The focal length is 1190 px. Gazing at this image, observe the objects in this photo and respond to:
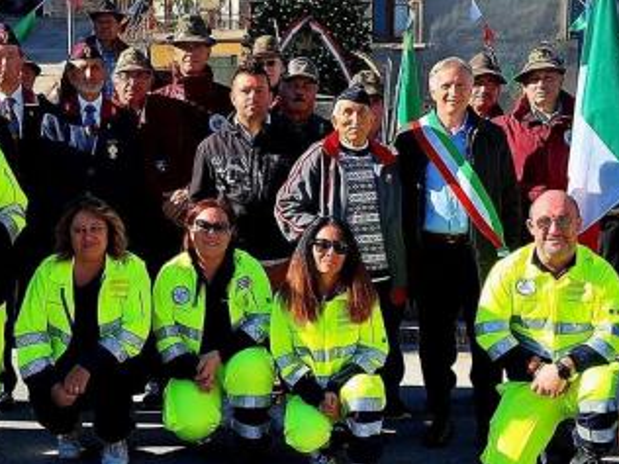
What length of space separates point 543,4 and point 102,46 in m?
18.2

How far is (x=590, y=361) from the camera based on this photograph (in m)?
5.10

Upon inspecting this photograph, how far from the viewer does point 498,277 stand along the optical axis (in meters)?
5.29

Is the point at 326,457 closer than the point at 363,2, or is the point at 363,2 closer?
the point at 326,457

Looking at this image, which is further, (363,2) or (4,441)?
(363,2)

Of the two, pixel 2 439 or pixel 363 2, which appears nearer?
pixel 2 439

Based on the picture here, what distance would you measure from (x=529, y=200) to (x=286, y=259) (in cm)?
131

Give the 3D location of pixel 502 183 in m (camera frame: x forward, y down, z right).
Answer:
(5.88, -0.24, 0.94)

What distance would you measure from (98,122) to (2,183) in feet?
4.23

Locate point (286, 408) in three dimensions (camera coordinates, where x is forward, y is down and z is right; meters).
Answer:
(5.26, 0.78, -0.10)

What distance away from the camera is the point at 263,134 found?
20.1ft

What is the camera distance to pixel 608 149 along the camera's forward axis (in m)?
5.88

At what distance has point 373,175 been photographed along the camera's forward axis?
5.70 m

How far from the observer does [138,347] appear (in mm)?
5361

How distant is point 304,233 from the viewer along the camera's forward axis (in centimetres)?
534

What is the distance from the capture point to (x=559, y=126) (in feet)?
21.0

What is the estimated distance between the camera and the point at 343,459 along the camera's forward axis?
17.4ft

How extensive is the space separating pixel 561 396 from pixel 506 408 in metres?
0.24

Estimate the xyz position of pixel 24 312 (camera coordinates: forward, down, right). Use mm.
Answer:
(5363, 367, -1305)

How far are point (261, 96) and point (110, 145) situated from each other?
972mm

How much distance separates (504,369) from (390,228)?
33.8 inches
